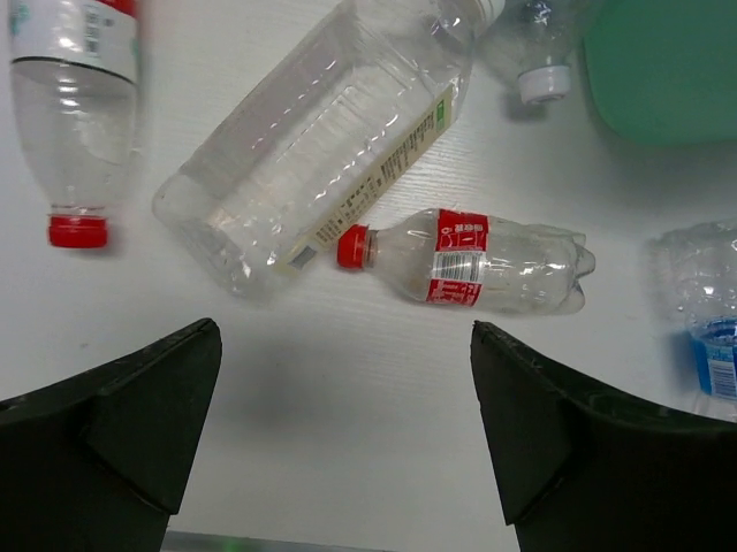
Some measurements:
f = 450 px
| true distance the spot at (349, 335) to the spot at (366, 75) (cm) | 18 |
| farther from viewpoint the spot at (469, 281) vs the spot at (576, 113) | spot at (576, 113) |
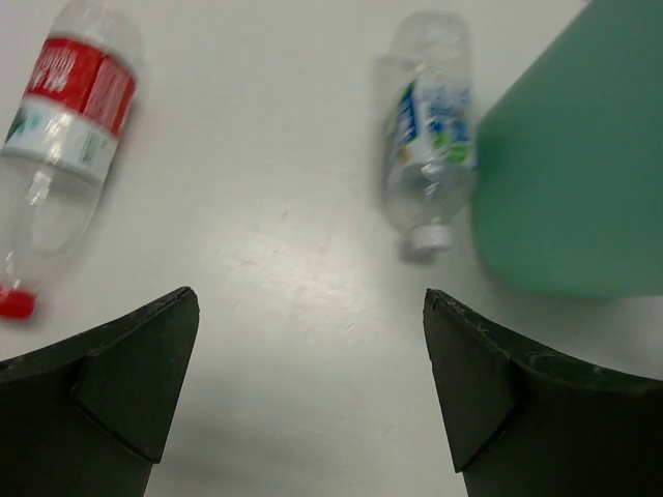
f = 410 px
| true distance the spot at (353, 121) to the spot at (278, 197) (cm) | 10 |
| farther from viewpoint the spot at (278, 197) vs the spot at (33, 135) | spot at (278, 197) |
